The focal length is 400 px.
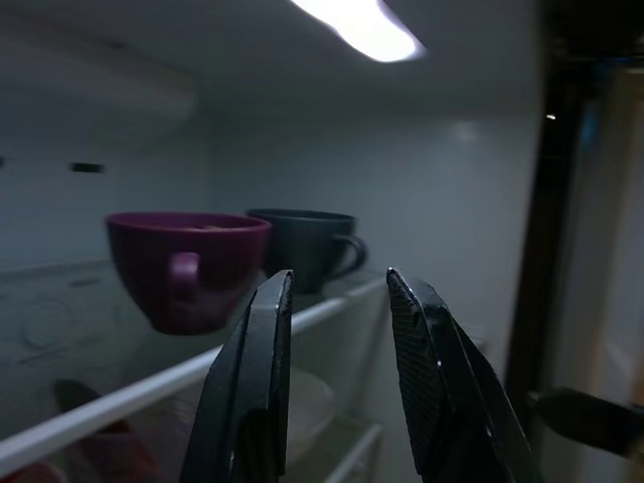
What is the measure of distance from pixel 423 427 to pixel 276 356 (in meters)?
0.031

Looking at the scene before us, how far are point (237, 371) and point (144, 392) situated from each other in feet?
0.380

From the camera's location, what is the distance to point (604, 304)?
347 millimetres

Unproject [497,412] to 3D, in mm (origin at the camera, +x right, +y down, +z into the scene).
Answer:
(29, 28, 65)

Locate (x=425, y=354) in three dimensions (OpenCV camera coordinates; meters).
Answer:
(0.020, 0.022, 0.078)

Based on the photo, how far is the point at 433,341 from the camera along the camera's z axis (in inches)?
2.99

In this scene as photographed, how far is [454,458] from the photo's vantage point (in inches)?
2.69

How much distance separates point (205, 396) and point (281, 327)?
0.020m

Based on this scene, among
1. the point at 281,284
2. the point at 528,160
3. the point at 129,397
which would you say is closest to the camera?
the point at 281,284

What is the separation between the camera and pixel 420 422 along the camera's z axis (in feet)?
0.254

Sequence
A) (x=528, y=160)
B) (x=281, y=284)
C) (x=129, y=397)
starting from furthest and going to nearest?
1. (x=528, y=160)
2. (x=129, y=397)
3. (x=281, y=284)

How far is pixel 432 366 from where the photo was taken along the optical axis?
75 millimetres

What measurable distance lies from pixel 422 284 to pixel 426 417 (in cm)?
3.2

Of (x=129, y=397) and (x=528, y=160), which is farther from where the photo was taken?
(x=528, y=160)

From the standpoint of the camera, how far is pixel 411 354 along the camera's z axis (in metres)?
0.086

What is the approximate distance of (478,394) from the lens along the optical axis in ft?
0.223

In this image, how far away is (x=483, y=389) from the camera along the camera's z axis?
0.227ft

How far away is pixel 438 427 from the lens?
70 mm

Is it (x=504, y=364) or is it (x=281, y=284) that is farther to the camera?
(x=504, y=364)

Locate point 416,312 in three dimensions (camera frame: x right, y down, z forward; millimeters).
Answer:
(20, 15, 84)

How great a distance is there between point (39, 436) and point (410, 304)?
134mm
